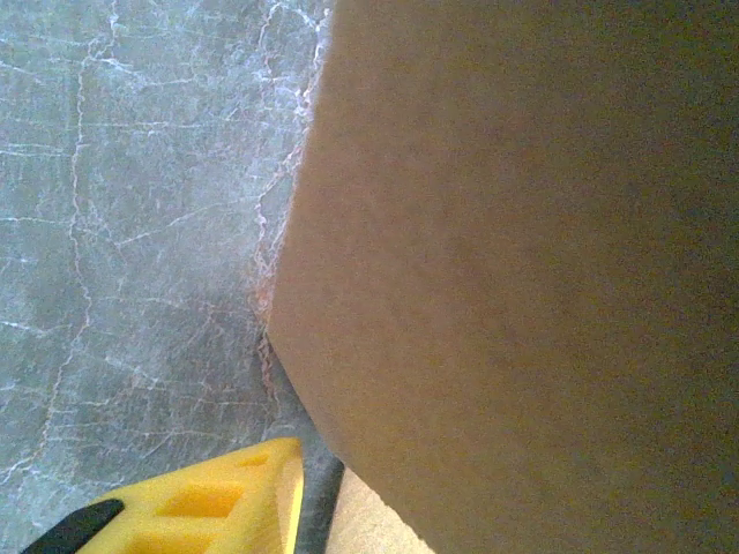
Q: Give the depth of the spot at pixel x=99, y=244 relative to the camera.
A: Around 12.8 cm.
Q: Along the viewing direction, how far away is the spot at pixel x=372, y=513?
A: Around 14.6 cm.
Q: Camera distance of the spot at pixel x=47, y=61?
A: Around 12.8 cm.
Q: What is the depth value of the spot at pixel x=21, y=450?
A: Around 11.7 cm.
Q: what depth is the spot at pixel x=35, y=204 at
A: Around 12.3 cm.
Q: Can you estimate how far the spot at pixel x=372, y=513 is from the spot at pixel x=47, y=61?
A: Around 16.7 cm.
